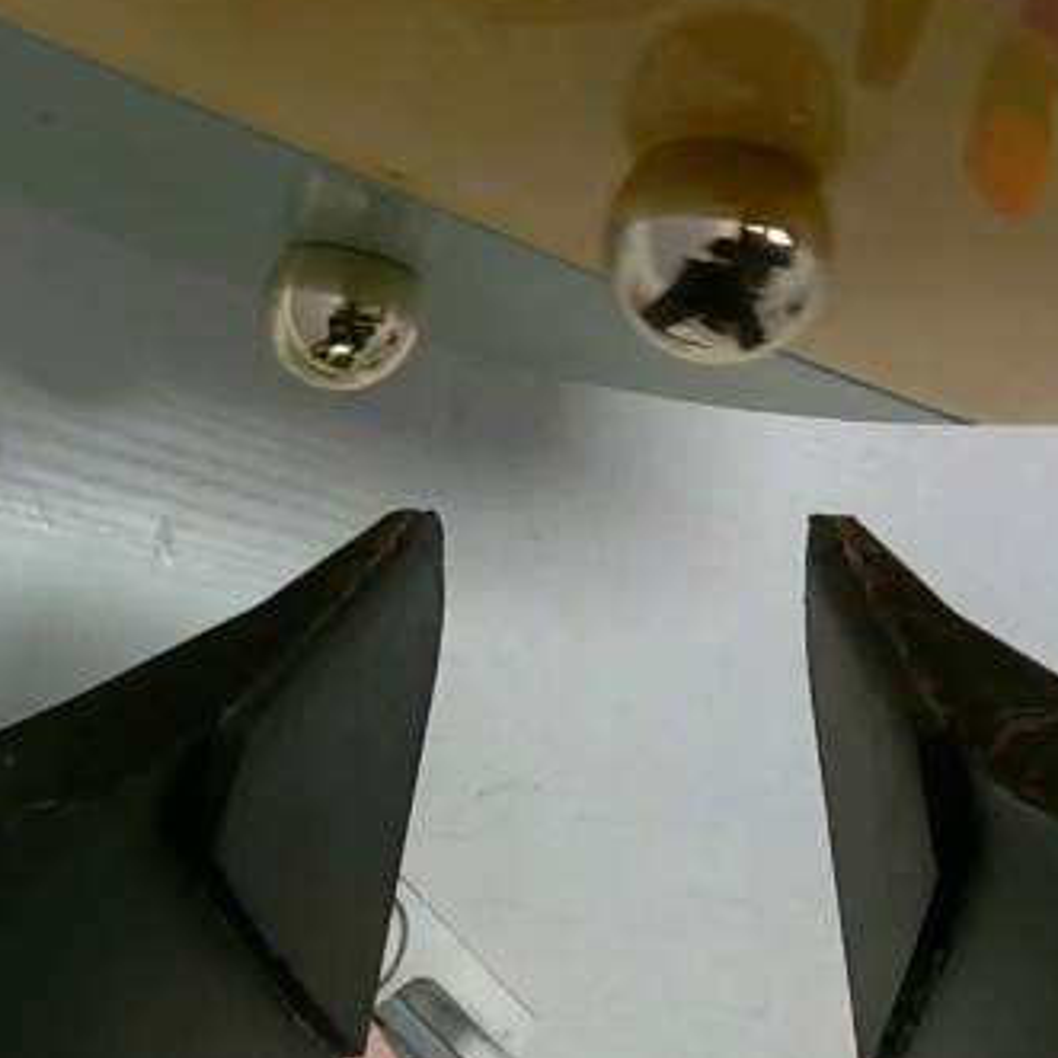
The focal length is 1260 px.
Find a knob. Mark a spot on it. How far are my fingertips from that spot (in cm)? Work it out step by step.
Where the fingertips would meet: at (618, 540), depth ≈ 14.9 cm
Knob: at (343, 305), depth ≈ 17.9 cm
Forward = object depth - fingertip depth = 17.9 - 14.9 = 3.0 cm
Right of the fingertips ≈ -4.0 cm
Down from the fingertips ≈ -3.0 cm
Straight-line distance = √(forward² + right² + down²) = √(3.0² + (-4.0)² + (-3.0)²) = 5.8 cm
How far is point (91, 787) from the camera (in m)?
0.067
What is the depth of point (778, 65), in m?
0.104
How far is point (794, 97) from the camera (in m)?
0.109
